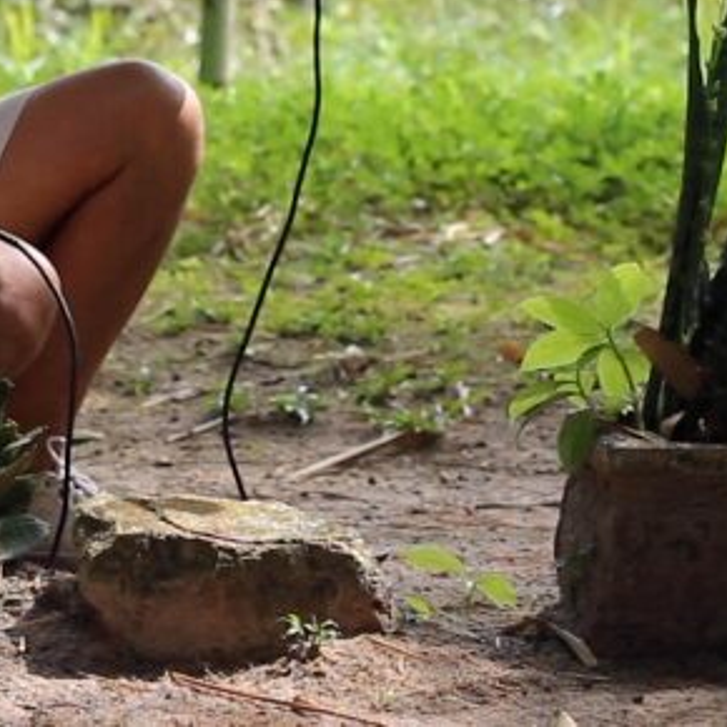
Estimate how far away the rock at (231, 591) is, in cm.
564.1
